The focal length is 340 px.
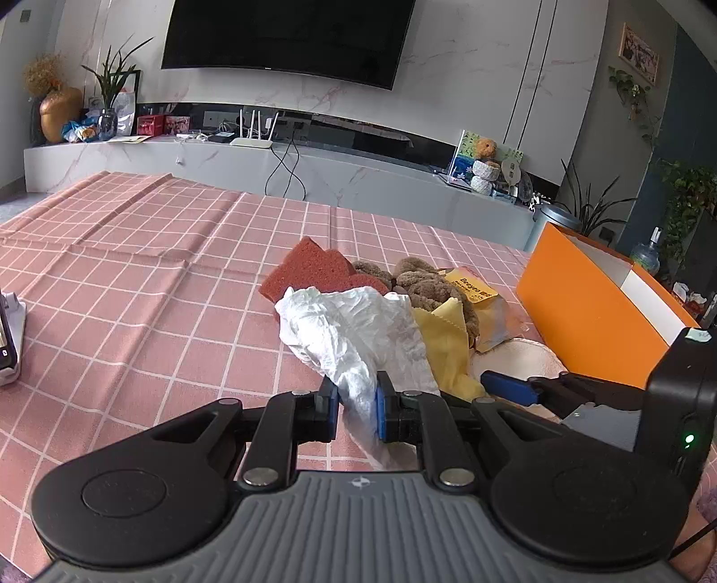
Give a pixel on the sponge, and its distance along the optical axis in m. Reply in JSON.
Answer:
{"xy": [314, 269], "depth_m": 0.263}

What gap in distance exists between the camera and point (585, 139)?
1.521m

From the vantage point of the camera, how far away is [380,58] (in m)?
1.248

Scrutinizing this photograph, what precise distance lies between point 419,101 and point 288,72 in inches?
26.27

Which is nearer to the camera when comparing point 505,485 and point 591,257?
point 505,485

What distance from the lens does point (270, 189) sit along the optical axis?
4.712 feet

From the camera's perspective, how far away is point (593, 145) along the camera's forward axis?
1.533 meters

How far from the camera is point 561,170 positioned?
1.635 meters

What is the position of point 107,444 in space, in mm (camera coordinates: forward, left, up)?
(149, 157, -91)

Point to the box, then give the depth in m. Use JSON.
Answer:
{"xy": [583, 305], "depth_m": 0.293}

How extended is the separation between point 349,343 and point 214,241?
1.019 ft

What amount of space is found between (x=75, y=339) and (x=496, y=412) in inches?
11.76

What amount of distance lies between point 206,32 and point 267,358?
5.610ft

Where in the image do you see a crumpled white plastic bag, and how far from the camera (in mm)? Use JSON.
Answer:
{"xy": [359, 332], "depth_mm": 149}

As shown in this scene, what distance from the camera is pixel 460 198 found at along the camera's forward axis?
1.501m

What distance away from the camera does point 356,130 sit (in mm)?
1538

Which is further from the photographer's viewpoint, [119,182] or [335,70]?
[335,70]

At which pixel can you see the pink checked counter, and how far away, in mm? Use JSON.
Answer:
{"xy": [135, 287], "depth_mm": 273}

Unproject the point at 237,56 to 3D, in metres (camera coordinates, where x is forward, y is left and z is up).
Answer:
(1.199, 0.576, 1.138)

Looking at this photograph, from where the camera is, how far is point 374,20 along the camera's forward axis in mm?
1134

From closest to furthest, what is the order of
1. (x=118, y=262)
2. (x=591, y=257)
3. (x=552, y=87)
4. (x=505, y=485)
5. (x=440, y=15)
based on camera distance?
1. (x=505, y=485)
2. (x=118, y=262)
3. (x=591, y=257)
4. (x=440, y=15)
5. (x=552, y=87)
